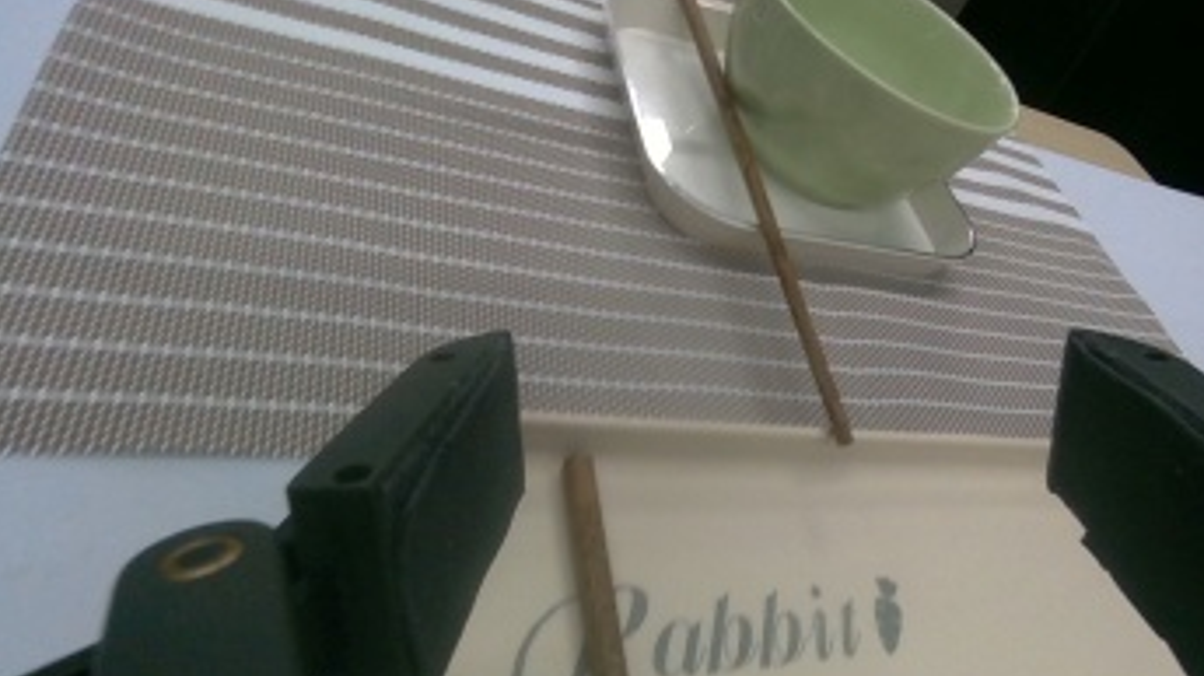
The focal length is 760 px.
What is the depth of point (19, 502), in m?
0.134
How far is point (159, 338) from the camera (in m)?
0.163
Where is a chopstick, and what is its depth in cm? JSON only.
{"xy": [782, 264], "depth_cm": 24.2}
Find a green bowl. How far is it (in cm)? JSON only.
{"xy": [876, 96], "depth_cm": 25.0}
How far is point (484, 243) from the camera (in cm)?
22.3
